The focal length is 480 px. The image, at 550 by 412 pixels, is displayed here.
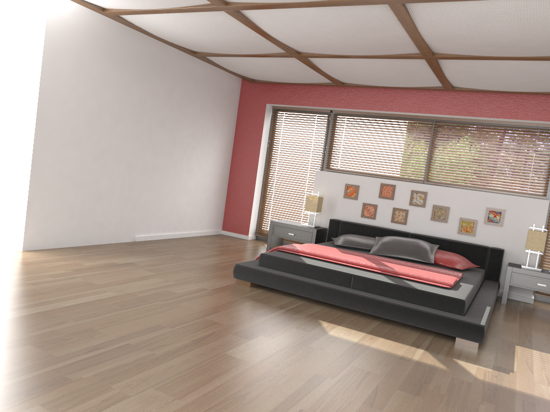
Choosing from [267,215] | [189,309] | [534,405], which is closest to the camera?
[534,405]

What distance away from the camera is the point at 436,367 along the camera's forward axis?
3021 mm

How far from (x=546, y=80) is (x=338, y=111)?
2.83 metres

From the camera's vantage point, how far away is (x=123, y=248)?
5.40 metres

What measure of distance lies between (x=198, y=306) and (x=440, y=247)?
3.38 m

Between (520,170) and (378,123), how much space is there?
1888 mm

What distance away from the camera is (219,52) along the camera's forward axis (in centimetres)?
550

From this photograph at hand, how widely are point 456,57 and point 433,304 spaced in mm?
2275

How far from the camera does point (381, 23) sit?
12.3 ft

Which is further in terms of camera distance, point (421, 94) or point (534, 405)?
point (421, 94)

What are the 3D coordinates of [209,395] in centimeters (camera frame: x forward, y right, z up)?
(224, -31, -89)

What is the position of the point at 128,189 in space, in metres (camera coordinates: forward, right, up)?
(5.67, -1.75, 0.20)

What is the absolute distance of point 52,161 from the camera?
15.5ft

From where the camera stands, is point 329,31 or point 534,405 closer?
point 534,405

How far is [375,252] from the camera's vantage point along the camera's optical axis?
17.9 feet

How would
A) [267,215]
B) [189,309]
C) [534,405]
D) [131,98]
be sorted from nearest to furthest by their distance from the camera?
[534,405] → [189,309] → [131,98] → [267,215]

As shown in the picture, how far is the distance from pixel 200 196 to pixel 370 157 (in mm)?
2506

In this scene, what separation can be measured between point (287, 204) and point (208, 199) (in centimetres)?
119

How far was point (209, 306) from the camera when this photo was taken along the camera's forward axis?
3.65 m

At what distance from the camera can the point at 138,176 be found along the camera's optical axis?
5.79 metres

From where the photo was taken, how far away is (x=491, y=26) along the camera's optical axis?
11.2 ft

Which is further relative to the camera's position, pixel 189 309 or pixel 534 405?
pixel 189 309

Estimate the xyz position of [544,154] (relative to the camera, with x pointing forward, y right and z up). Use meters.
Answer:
(5.66, 3.21, 0.62)
